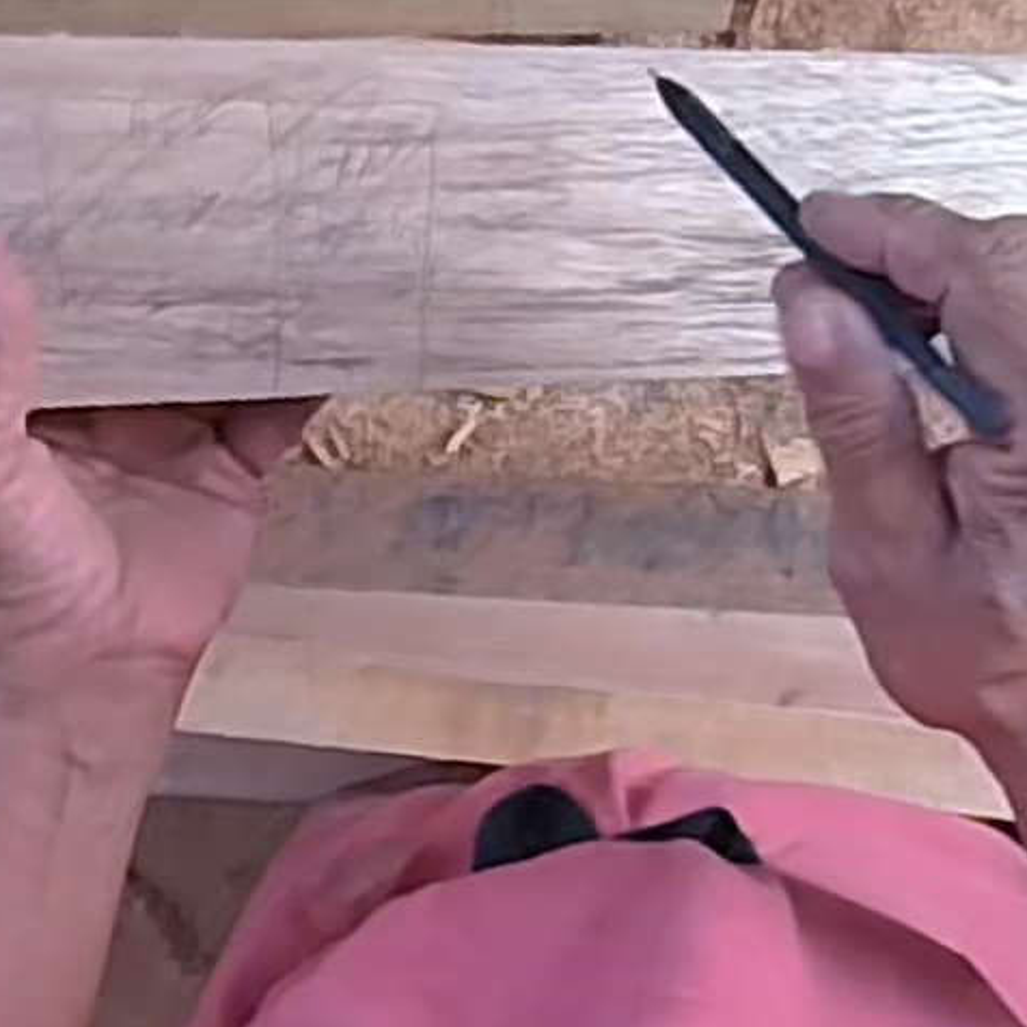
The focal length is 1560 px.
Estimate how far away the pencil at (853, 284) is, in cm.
36.7
